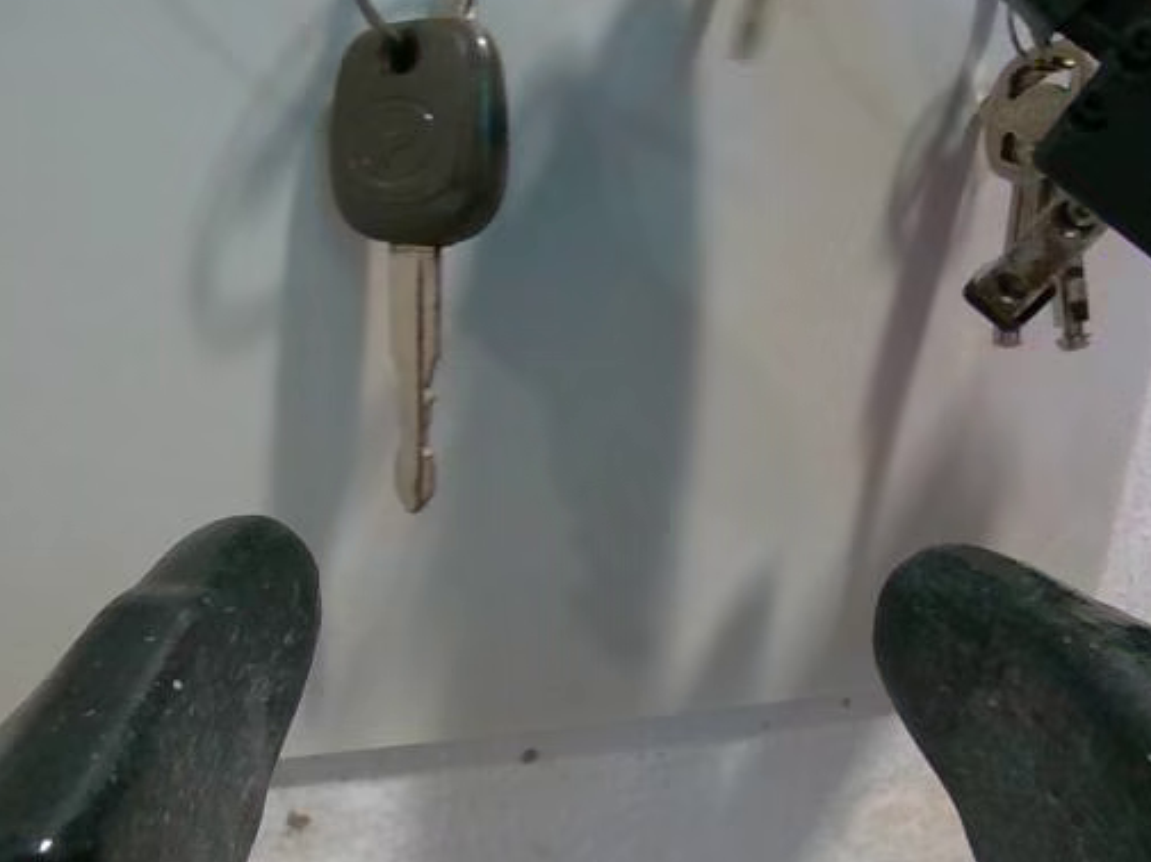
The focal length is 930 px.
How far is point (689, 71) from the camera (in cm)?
16.3
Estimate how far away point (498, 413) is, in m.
0.172
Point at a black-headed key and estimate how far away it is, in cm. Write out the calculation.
Pixel: (418, 156)
Edges: (418, 17), (418, 509)
Apparent size = 509 − 17 = 492 px
Real size ≈ 8.1 cm
Distance = focal length × real size ÷ apparent size = 930 × 8.1 ÷ 492 = 15.3 cm
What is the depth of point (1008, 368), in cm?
20.2
